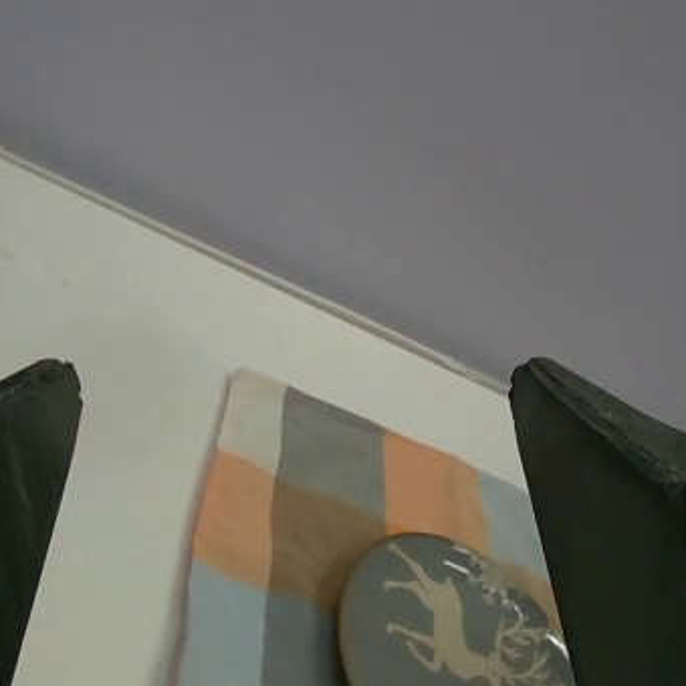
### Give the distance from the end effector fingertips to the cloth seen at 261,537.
About 43.7 cm.

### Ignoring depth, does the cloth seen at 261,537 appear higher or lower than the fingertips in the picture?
Lower.

